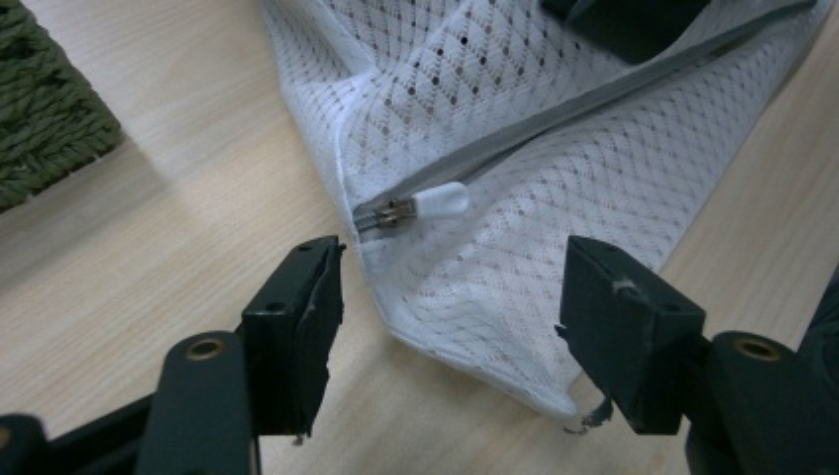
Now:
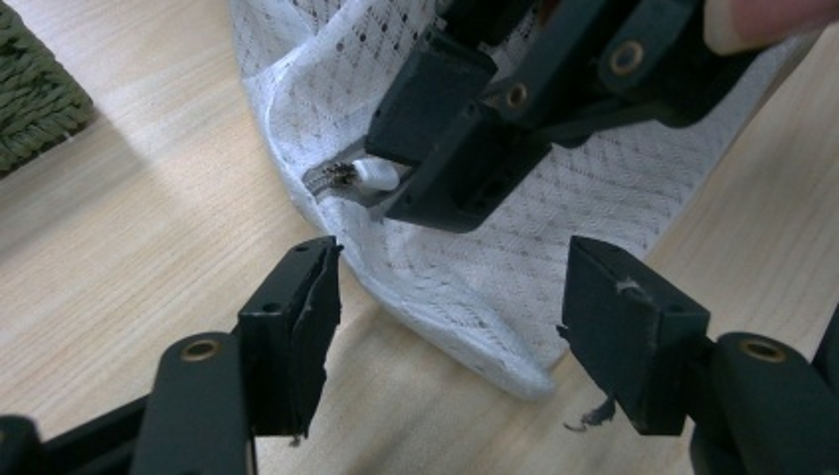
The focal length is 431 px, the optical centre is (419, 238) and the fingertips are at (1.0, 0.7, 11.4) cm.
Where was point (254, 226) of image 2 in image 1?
[269, 244]
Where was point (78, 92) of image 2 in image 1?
[109, 117]
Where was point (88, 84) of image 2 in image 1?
[116, 109]
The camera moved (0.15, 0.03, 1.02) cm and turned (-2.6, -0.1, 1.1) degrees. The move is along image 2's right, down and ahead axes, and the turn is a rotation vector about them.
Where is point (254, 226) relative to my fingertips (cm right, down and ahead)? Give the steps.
Match in image 1: (269, 244)
Lens distortion: small
Corrected for the turn = (269, 244) rotated by (2.6, 0.1, -1.1) degrees = (270, 227)
Parallax in x = 270 - 254 = 16 px
Pixels from centre = 270 - 419 = -149 px
Depth = (focal length · move right - pixels from centre · move ahead) / parallax = (431 · 0.15 - (-149) · 1.02) / 16 = (64.65 - (-151.98)) / 16 = 216.63 / 16 = 13.5 cm
Right of the camera = (x - centre x) · depth / focal length = (254 - 419) · 13.5 / 431 = -5.2 cm
Down from the camera = (y - centre y) · depth / focal length = (226 - 238) · 13.5 / 431 = -0.4 cm
From the fingertips = (right, down, depth) - fingertips = (-5.2, -0.4, 13.5) - (1.0, 0.7, 11.4) = (-6.2, -1.1, 2.1) cm
Would the fingertips close on that exact spot? no
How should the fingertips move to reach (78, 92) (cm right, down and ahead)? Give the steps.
Match in image 1: (109, 117)
Lens distortion: small
Corrected for the turn = (109, 117) rotated by (2.6, 0.1, -1.1) degrees = (103, 102)
Parallax in x = 103 - 78 = 25 px
Pixels from centre = 103 - 419 = -316 px
Depth = (focal length · move right - pixels from centre · move ahead) / parallax = (431 · 0.15 - (-316) · 1.02) / 25 = (64.65 - (-322.32)) / 25 = 386.97 / 25 = 15.5 cm
Right of the camera = (x - centre x) · depth / focal length = (78 - 419) · 15.5 / 431 = -12.3 cm
Down from the camera = (y - centre y) · depth / focal length = (92 - 238) · 15.5 / 431 = -5.3 cm
From the fingertips = (right, down, depth) - fingertips = (-12.3, -5.3, 15.5) - (1.0, 0.7, 11.4) = (-13.3, -6.0, 4.1) cm
Would the fingertips close on that exact spot? no
